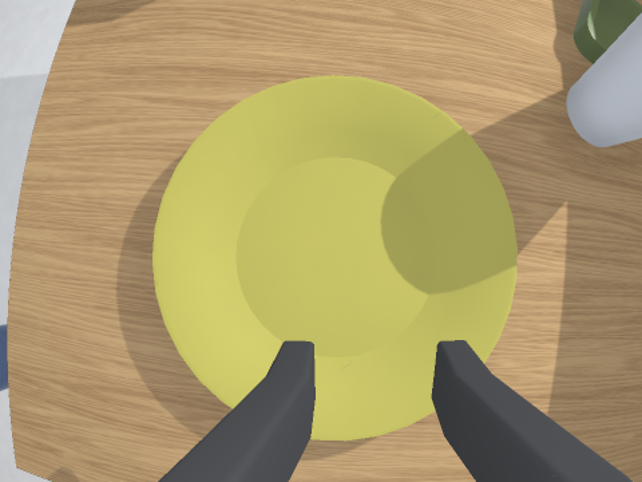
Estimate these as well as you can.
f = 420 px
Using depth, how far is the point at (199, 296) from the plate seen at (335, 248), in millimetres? 81
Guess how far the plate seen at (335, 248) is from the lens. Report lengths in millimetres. 238
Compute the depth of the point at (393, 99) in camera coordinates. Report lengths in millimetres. 228
